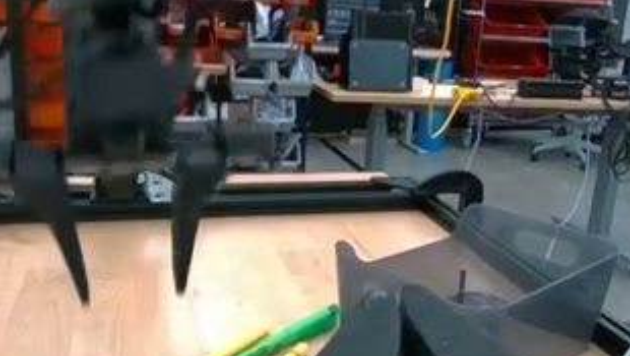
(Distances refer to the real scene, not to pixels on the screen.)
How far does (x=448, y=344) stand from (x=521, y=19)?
179.54 inches

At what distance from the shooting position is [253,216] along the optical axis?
2.581 feet

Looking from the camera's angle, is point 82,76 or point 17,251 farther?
point 17,251

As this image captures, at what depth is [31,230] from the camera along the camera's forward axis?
0.700 m

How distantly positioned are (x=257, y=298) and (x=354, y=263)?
10.8 centimetres

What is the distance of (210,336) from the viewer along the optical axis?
502mm

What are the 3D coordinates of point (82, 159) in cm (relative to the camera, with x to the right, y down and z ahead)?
(-13.4, -1.0, 38.2)

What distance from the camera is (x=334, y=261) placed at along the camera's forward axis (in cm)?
66.2

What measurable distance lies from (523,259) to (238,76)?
6.240 feet

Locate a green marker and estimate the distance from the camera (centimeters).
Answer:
(277, 342), 49.2 centimeters

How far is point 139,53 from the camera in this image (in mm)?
368

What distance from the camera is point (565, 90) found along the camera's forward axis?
2846 mm

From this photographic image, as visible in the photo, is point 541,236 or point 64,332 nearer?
point 64,332

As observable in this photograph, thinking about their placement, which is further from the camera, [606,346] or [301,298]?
[301,298]

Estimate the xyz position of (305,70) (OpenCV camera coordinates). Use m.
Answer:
(-0.033, -0.387, 2.410)

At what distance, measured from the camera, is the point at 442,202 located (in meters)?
0.830

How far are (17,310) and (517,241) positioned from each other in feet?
1.418

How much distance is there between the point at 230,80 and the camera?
233.7 cm
